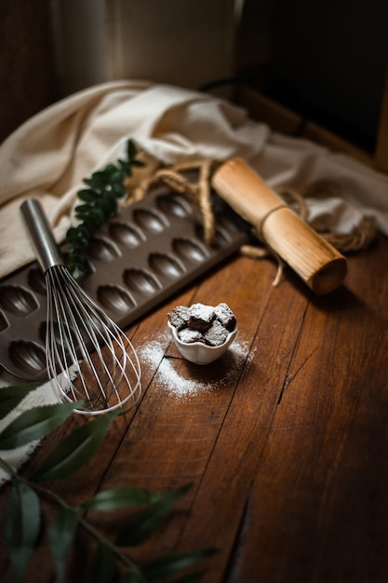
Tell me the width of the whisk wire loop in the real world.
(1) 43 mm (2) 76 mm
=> (2)
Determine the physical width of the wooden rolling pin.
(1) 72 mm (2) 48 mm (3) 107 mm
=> (2)
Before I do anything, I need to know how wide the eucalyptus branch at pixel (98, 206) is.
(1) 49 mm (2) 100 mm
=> (1)
